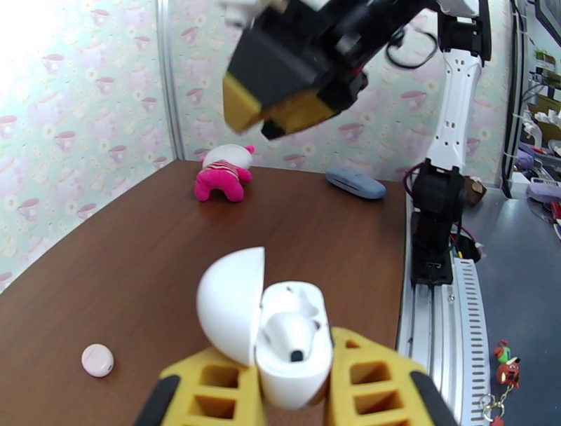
Pixel [119, 347] appears at a camera distance of 31 centimeters.
Looking through the camera, pixel [280, 162] is about 86 centimeters away.
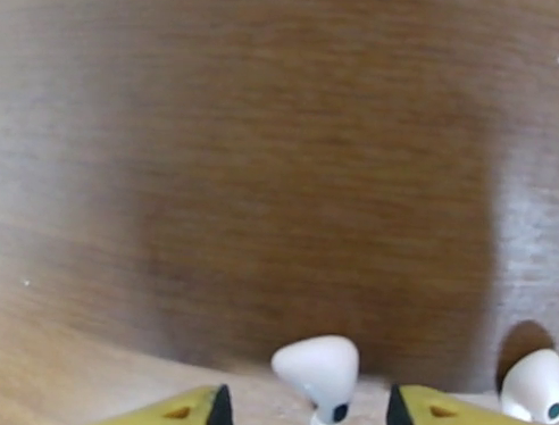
Pixel [547, 258] appears at a camera distance of 8 centimeters.
Looking through the camera, pixel [64, 336] is about 11 centimeters away.
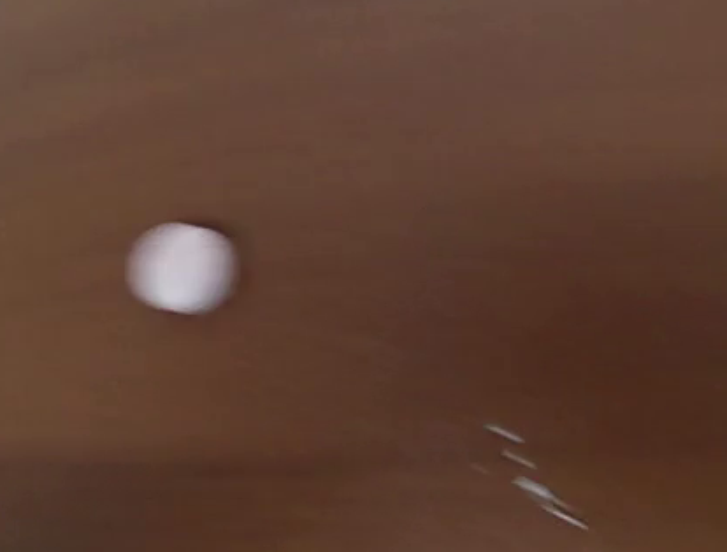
Pixel [211, 271] appears at a camera distance of 39 centimeters.
Looking through the camera, pixel [406, 231] is about 39 centimeters away.
